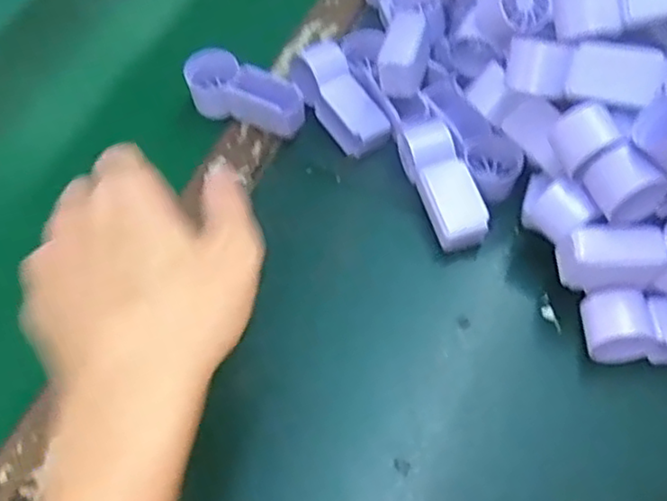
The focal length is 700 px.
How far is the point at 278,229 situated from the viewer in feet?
1.580

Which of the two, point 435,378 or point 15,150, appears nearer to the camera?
point 435,378

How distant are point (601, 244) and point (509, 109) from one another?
12.0cm

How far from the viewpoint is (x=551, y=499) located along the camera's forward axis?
0.392m

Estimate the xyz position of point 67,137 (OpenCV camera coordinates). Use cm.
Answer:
(-23.7, -10.1, 63.2)

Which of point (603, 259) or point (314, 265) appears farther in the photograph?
point (314, 265)

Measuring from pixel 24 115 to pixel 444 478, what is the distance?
1.541 feet

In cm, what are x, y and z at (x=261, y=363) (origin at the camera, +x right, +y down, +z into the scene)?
(-4.5, 7.0, 43.4)

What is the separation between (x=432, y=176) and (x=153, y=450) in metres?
0.286

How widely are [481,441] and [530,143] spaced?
194 mm

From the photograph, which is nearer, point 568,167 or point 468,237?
point 568,167

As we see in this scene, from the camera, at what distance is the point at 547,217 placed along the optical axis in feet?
1.411

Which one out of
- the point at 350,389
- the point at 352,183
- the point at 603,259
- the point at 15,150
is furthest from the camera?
the point at 15,150

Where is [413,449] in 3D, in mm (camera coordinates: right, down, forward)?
(48, 118, 414)

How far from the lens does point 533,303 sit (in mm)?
455

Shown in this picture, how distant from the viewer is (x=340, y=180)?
506 mm

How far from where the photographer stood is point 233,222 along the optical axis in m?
0.313

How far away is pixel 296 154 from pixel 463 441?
9.36 inches

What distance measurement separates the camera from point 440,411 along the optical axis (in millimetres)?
424

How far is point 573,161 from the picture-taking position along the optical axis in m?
0.414

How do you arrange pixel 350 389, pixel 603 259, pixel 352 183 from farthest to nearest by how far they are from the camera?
pixel 352 183 > pixel 350 389 > pixel 603 259

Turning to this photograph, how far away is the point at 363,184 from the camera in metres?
0.504

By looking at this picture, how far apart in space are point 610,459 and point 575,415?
1.19 inches
